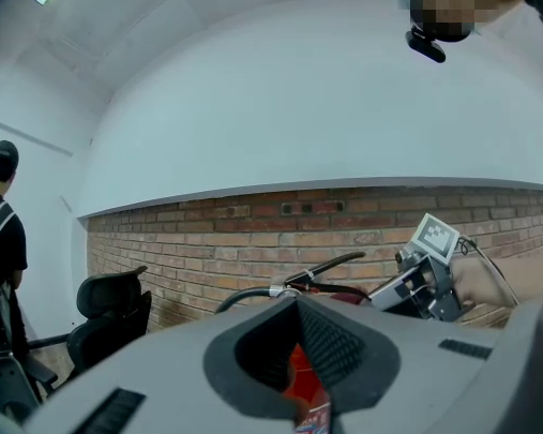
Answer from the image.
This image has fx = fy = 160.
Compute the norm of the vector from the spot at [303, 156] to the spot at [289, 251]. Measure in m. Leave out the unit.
0.334
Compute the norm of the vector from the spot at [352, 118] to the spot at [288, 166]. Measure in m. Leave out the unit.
0.262
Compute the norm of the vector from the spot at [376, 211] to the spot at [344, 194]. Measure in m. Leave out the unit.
0.134
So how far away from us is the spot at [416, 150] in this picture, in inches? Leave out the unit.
13.8
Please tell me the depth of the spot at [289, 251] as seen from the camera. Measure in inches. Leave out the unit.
23.1
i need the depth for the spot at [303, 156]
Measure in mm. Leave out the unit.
461
